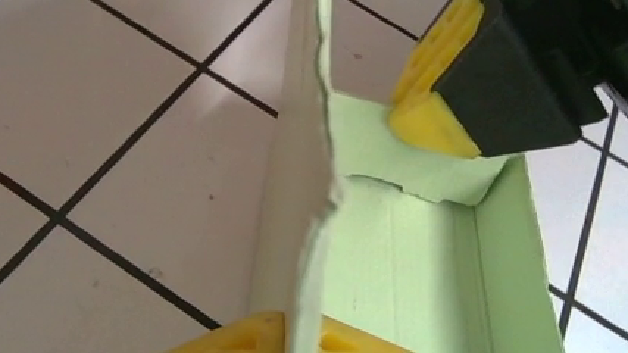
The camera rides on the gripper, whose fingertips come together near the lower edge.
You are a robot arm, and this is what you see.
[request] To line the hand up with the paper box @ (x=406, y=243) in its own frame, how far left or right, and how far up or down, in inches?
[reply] right by 2.1, then down by 3.2
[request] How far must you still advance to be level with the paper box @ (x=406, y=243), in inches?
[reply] 5.3
